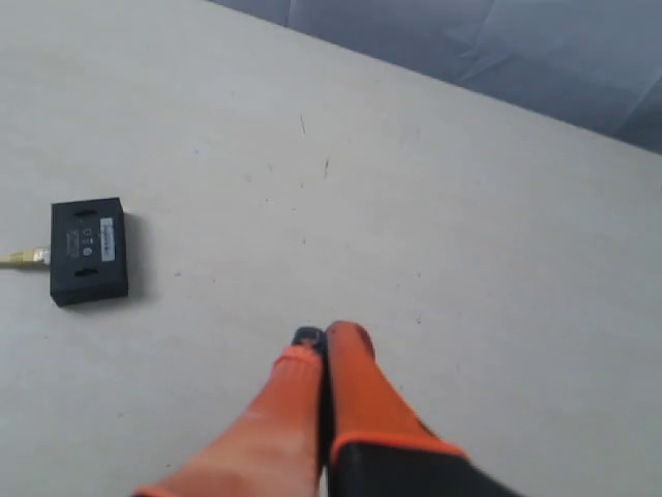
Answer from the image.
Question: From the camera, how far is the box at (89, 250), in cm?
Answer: About 40.9 centimeters

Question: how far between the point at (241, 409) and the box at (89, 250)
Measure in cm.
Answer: About 17.4 centimeters

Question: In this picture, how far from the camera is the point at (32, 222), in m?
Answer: About 0.438 meters

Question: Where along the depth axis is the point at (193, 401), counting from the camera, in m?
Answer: About 0.390 meters

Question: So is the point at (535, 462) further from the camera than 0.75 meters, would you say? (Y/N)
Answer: N

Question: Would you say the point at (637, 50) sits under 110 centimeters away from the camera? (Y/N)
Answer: Y

